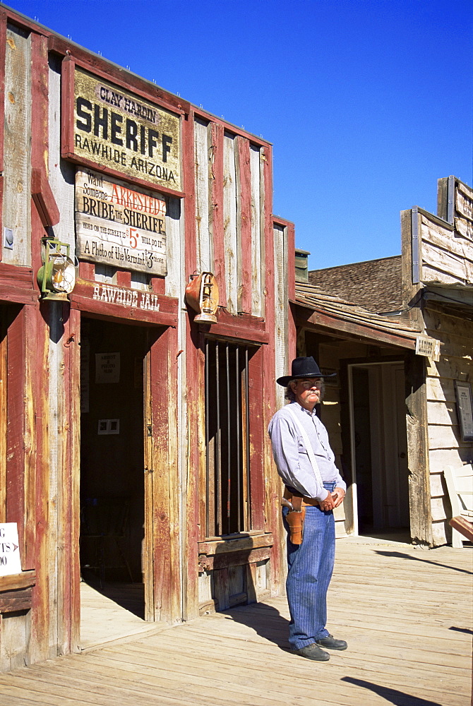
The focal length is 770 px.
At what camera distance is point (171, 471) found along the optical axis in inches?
240

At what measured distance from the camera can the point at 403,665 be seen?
4.89 meters

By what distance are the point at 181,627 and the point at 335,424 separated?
6006 mm

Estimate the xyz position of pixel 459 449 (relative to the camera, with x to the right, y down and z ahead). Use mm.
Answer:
(3205, 1387, 11117)

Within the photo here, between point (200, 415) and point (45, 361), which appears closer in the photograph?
point (45, 361)

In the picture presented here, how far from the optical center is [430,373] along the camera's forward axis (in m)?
10.4

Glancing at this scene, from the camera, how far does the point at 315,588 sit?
5.21 metres

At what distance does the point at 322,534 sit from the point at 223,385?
236 cm

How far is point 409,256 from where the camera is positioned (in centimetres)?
1057

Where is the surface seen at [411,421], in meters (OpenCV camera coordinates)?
(2.34, 0.91, 10.31)

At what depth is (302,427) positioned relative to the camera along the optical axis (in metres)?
5.32

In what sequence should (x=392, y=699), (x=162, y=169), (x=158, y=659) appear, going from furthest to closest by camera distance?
(x=162, y=169)
(x=158, y=659)
(x=392, y=699)

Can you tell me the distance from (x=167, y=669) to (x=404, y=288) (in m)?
7.11

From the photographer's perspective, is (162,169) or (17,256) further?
(162,169)

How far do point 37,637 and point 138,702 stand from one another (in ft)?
3.23

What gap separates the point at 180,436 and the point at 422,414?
495cm

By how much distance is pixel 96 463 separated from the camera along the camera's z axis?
329 inches

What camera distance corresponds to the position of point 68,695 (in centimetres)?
424

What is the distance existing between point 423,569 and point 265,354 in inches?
129

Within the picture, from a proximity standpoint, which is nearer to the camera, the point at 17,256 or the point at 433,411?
the point at 17,256

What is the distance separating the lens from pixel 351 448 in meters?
11.5

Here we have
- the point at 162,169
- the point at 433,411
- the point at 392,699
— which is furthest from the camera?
the point at 433,411

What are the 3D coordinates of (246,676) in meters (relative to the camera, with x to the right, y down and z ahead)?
(0.06, 1.96, 4.67)
